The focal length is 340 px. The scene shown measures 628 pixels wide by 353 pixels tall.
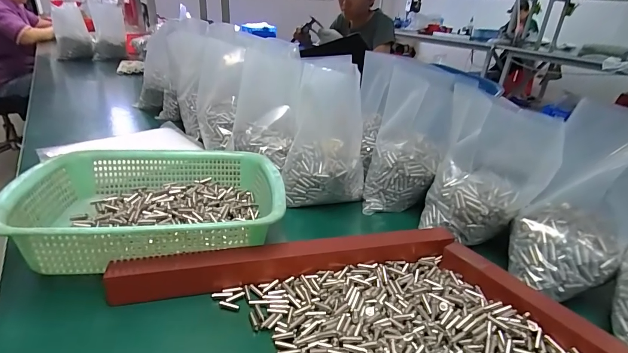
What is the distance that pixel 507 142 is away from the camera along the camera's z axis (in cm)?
43.4

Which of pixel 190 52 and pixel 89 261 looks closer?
pixel 89 261

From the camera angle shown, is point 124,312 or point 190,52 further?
point 190,52

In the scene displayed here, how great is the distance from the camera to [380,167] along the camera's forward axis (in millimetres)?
545

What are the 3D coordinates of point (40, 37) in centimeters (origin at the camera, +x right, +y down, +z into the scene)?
(-133.6, -67.7, 167.4)

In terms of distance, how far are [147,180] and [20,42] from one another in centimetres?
182.8

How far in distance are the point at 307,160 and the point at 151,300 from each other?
0.929 feet

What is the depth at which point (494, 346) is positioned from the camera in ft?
1.070

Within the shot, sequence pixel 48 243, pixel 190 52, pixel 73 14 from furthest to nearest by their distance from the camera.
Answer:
pixel 73 14 > pixel 190 52 > pixel 48 243

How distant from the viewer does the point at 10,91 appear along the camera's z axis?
1.781 meters

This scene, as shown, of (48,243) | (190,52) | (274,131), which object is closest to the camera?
(48,243)

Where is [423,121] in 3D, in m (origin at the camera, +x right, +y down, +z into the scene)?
(0.164, -0.083, 0.513)

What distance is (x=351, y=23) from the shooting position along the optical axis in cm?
148.3

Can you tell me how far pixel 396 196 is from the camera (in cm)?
54.1

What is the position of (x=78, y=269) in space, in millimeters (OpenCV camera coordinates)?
(-242, 95, 351)

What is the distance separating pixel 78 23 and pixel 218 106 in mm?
1105

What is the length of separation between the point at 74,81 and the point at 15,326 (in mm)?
1482

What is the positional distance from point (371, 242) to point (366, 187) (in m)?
0.174

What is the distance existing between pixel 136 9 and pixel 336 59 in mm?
1451

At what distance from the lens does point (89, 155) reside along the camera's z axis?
0.489 meters

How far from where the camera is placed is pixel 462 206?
1.476 ft

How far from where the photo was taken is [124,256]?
356 millimetres

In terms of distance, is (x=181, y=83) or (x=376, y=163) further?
(x=181, y=83)
